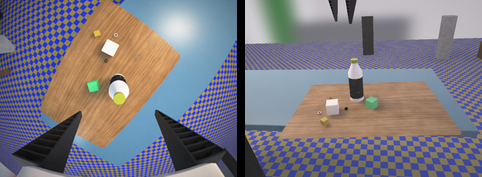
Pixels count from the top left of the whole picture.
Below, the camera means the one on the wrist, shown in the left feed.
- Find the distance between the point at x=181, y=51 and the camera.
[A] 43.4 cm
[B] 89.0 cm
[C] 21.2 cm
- [A]
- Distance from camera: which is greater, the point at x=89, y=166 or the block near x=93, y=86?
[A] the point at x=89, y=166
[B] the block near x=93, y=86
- [A]
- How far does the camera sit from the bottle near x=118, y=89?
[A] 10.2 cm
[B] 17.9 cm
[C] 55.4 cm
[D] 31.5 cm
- [D]
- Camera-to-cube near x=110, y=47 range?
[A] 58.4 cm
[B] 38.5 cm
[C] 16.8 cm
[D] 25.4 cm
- [B]
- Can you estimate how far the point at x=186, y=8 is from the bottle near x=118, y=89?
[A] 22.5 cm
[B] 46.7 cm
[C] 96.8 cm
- [B]
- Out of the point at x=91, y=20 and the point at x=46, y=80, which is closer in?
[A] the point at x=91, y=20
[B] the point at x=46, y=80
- [A]
